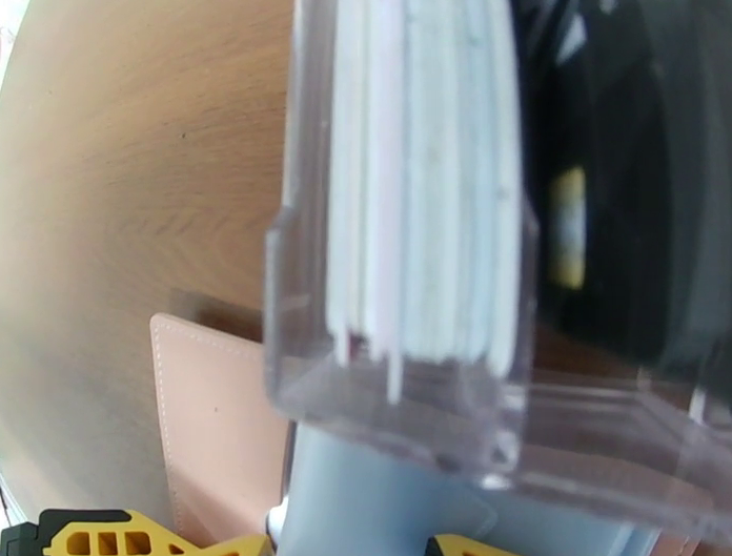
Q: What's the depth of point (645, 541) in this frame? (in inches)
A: 2.7 in
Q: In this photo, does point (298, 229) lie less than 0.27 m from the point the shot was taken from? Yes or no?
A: yes
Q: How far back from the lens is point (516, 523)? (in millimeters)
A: 80 mm
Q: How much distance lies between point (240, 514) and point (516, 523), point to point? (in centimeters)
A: 9.2 cm
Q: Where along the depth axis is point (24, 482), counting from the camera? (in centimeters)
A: 30.1 cm
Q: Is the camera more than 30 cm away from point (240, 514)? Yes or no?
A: no
